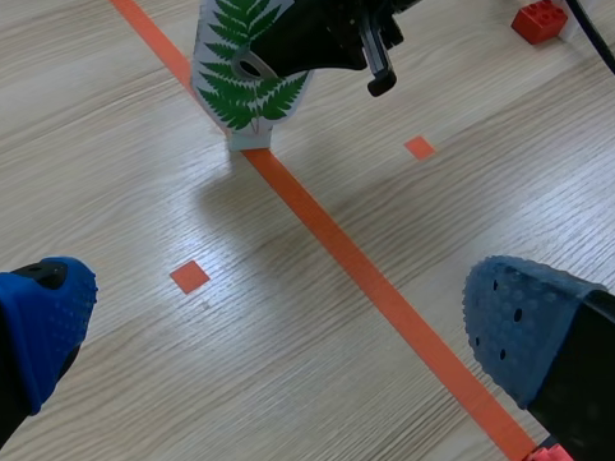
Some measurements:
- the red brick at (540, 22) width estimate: 4.4 centimetres
